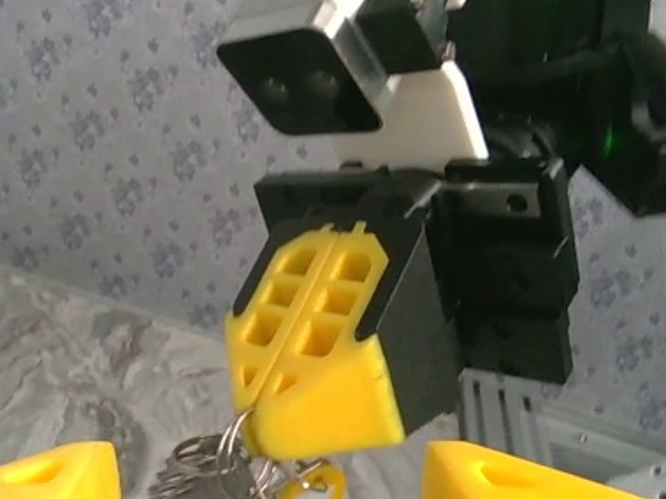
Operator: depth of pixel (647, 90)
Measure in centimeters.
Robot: 26.7 cm.
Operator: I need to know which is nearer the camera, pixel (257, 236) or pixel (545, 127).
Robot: Pixel (545, 127) is closer.
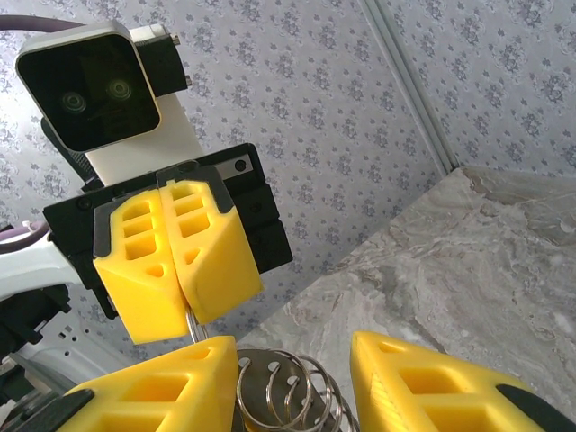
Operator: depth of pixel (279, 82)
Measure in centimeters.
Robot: 75.7 cm.
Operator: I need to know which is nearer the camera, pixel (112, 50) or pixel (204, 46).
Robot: Pixel (112, 50) is closer.
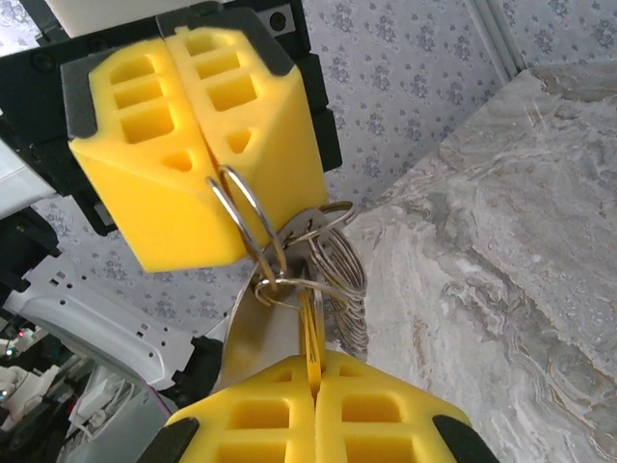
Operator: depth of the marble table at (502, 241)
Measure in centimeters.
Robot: 47.1 cm.
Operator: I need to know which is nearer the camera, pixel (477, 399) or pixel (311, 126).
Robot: Pixel (311, 126) is closer.
